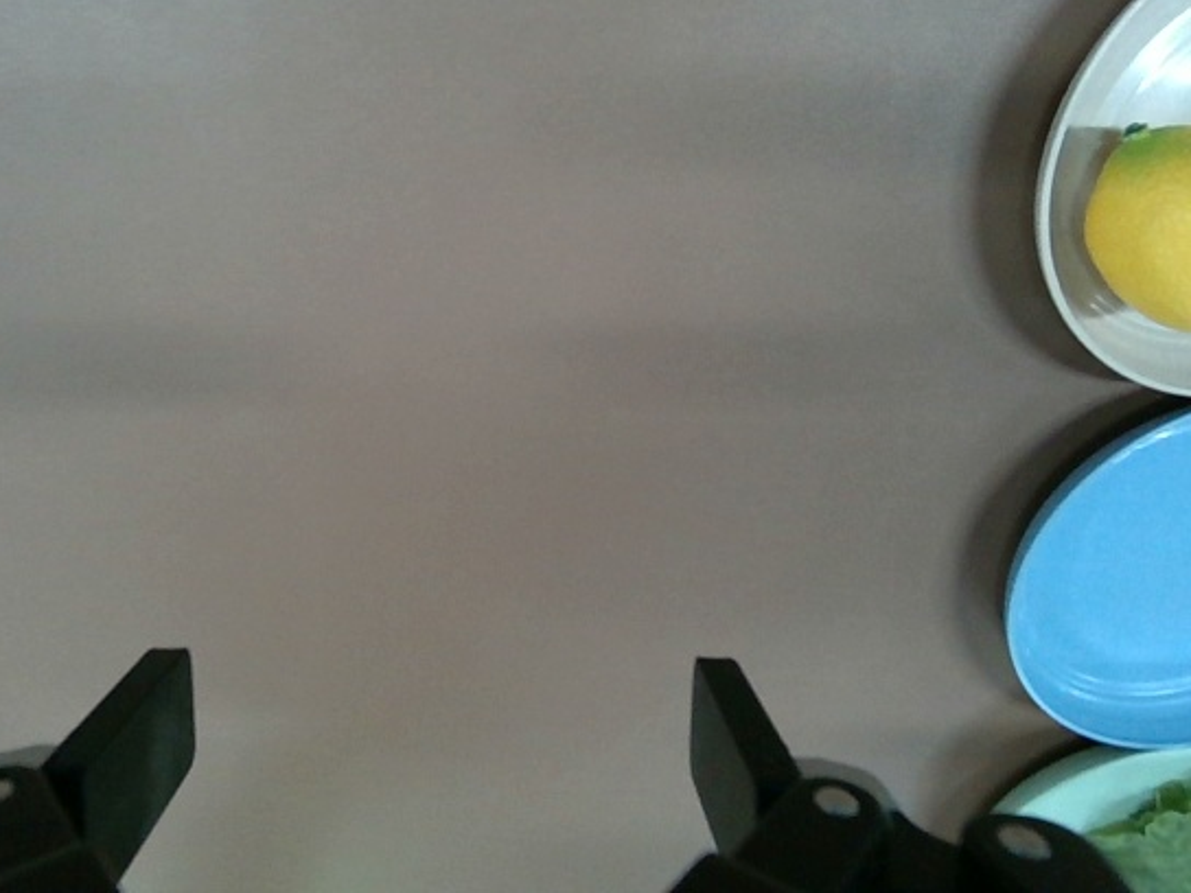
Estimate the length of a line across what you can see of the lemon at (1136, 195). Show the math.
Real size ≈ 6.7 cm
Edges: (1136, 132), (1136, 309)
Apparent size = 309 − 132 = 177 px
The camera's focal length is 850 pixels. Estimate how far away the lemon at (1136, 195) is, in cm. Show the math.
Distance from the camera = focal length × real size / apparent size = 850 × 6.7 / 177 = 32.2 cm
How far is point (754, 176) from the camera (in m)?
0.347
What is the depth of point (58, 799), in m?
0.104
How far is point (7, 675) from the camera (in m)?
0.435
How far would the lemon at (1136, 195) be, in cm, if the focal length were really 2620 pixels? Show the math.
Distance from the camera = focal length × real size / apparent size = 2620 × 6.7 / 177 = 99.2 cm
